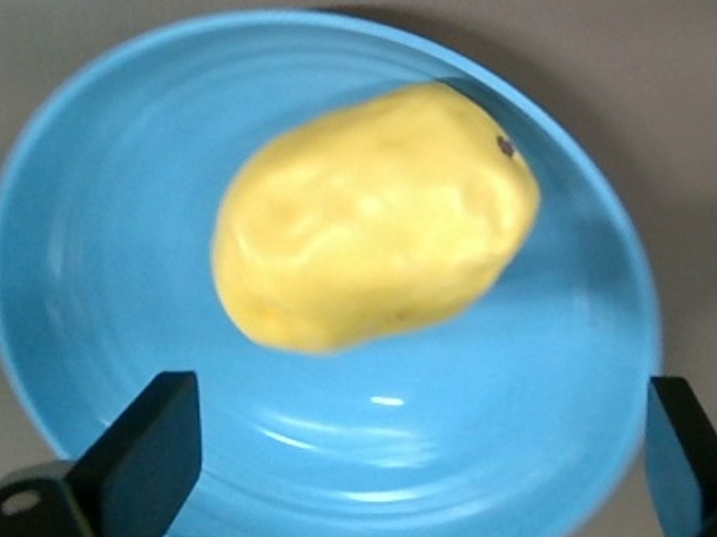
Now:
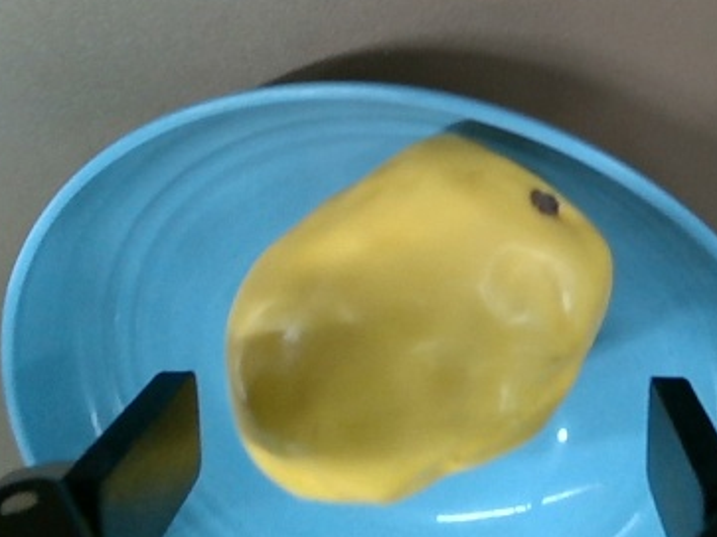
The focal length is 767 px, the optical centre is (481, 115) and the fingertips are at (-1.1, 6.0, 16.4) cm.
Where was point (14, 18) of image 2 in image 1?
out of view
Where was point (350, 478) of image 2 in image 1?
[309, 322]
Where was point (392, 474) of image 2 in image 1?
[345, 322]
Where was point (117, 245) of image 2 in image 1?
[123, 118]
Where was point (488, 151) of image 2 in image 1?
[471, 100]
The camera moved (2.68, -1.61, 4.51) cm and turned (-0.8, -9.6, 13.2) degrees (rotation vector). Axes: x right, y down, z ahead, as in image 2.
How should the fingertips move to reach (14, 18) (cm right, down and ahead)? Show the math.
Same point in image 1: out of view, so can't triangulate
Depth by eye: about 17.6 cm
Right of the camera = (x - centre x) * depth / focal length = (14 - 481) * 17.6 / 767 = -10.7 cm
Down from the camera = (y - centre y) * depth / focal length = (18 - 115) * 17.6 / 767 = -2.2 cm
From the fingertips = (right, down, depth) - fingertips = (-10.7, -2.2, 17.6) - (-1.1, 6.0, 16.4) = (-9.6, -8.2, 1.2) cm
If I closed now, would that point be between the fingertips? no
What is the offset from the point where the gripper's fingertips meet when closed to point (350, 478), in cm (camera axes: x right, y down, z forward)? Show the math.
Same point in image 1: (309, 322)
Lens distortion: small
Without the rotation = (309, 322) rotated by (0.8, 9.6, -13.2) degrees = (489, 326)
Shift in y = 326 - 478 = -152 px
Pixels from centre = 326 - 115 = 211 px
Depth = (focal length * move down - pixels from centre * move ahead) / shift = (767 * (-1.61) - 211 * 4.51) / (-152) = (-1234.87 - 951.61) / (-152) = -2186.48 / (-152) = 14.4 cm
Right of the camera = (x - centre x) * depth / focal length = (350 - 481) * 14.4 / 767 = -2.5 cm
Down from the camera = (y - centre y) * depth / focal length = (478 - 115) * 14.4 / 767 = 6.8 cm
From the fingertips = (right, down, depth) - fingertips = (-2.5, 6.8, 14.4) - (-1.1, 6.0, 16.4) = (-1.4, 0.8, -2.0) cm
If I closed now, would that point be between the fingertips? yes
